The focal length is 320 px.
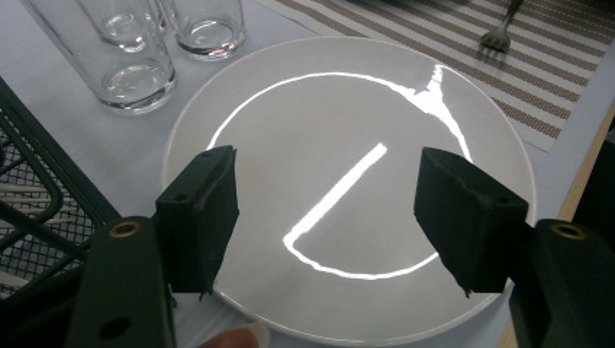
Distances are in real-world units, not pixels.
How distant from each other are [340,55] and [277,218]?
0.438 ft

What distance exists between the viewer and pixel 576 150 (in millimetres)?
208

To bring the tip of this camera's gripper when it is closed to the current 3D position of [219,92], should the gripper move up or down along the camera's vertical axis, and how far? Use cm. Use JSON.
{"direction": "up", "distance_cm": 5.7}

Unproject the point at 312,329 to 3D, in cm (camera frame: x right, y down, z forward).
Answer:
(0.2, 6.5, 13.2)

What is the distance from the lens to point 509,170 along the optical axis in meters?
0.179

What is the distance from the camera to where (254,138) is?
0.667 ft

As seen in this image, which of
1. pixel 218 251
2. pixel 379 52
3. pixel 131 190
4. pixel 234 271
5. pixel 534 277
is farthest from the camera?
pixel 379 52

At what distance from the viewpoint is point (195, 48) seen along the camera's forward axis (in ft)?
0.818

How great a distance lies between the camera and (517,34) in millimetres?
277

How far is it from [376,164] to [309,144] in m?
0.044

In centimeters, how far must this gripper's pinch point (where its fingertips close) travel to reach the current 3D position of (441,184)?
3.5

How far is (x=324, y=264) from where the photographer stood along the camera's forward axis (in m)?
0.161

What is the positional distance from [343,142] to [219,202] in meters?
0.128

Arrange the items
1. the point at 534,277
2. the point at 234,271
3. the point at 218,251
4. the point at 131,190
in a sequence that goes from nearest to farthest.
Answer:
1. the point at 534,277
2. the point at 218,251
3. the point at 234,271
4. the point at 131,190

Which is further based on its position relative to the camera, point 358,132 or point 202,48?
point 202,48

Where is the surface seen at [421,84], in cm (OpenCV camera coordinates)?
(8.0, -6.3, 22.2)

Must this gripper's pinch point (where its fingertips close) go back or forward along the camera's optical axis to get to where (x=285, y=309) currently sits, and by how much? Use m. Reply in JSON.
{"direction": "forward", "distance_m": 0.031}

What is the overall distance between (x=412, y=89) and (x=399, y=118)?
2.7 centimetres

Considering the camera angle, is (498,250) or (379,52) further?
(379,52)

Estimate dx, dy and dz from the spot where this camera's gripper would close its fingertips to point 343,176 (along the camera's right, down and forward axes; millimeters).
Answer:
(11, -1, 79)

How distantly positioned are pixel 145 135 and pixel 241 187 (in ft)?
0.274

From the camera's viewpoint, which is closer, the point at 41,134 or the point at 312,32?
the point at 41,134

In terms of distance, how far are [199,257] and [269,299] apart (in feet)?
0.273

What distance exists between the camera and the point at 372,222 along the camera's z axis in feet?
0.571

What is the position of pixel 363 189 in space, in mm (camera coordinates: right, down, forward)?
(33, 9, 186)

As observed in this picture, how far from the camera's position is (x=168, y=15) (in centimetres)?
23.3

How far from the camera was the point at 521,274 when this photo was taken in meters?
0.068
